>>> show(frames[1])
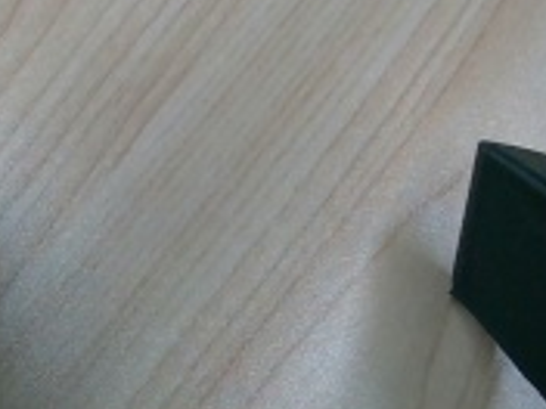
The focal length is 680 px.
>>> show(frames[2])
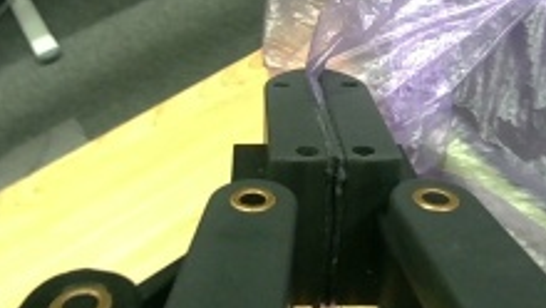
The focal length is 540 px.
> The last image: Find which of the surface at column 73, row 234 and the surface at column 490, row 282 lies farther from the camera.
The surface at column 73, row 234
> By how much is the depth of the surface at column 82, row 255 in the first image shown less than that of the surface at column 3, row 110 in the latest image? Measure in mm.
1324 millimetres
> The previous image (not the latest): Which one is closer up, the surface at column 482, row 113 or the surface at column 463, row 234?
The surface at column 463, row 234
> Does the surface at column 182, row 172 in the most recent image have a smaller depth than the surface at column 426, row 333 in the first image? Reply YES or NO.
NO
